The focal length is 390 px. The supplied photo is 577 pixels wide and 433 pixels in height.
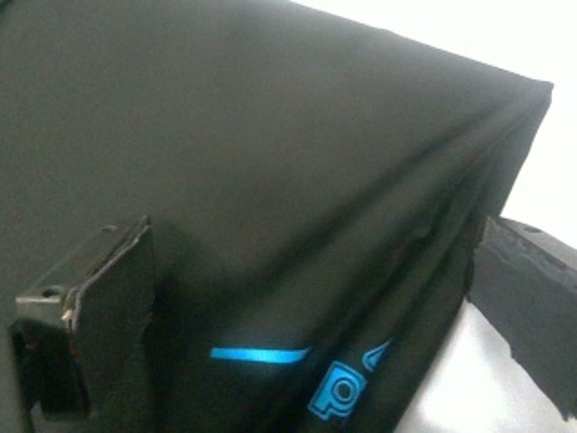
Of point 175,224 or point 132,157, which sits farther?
point 132,157

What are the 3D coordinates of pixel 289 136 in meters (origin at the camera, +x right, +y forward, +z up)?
(0.000, 0.144, 0.029)

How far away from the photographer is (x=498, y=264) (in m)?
0.088

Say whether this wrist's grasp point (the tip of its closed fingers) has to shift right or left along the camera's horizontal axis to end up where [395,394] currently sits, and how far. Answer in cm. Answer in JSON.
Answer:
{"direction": "right", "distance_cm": 2.2}

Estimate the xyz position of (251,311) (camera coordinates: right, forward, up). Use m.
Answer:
(-0.011, 0.111, -0.027)

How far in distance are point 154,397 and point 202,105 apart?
11.3 cm

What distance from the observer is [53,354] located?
63mm

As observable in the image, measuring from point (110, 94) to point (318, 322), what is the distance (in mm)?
144

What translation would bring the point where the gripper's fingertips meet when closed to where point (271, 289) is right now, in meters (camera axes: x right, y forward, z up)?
(-0.009, 0.000, -0.015)

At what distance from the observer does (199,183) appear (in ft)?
0.478

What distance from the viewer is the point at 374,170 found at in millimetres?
121

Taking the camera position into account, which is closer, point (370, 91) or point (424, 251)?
point (424, 251)

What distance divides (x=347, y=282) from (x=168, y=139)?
10.0 cm

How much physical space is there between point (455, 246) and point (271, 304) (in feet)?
0.178

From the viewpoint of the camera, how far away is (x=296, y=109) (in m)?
0.150

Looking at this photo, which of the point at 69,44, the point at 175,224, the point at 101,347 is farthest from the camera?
the point at 69,44

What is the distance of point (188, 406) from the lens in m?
0.102

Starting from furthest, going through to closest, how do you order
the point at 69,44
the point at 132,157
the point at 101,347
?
1. the point at 69,44
2. the point at 132,157
3. the point at 101,347

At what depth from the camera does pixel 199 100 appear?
0.541 feet

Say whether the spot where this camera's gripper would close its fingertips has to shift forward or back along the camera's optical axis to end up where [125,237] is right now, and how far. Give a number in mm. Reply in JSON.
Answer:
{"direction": "back", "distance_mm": 23}

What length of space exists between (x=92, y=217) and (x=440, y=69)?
0.141m

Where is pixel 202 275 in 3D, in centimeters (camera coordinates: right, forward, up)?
(-2.7, 12.1, -1.8)

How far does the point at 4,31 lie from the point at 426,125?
22.0 centimetres

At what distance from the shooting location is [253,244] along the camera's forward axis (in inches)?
4.74

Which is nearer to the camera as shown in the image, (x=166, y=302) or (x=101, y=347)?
(x=101, y=347)

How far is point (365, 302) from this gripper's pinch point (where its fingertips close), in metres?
0.024

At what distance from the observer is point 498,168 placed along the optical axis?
0.117 m
